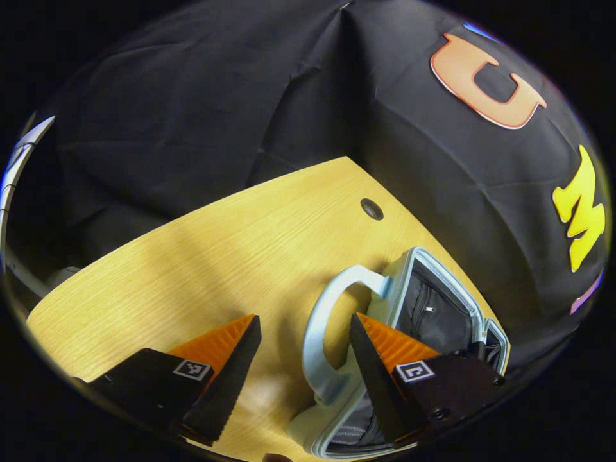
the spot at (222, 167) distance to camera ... 0.480 m.
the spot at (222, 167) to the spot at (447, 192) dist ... 0.552 m.
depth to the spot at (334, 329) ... 0.171 m.
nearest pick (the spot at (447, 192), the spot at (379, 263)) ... The spot at (379, 263).
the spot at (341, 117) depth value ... 0.405 m.
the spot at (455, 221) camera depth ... 0.385 m.
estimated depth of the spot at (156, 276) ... 0.118 m.
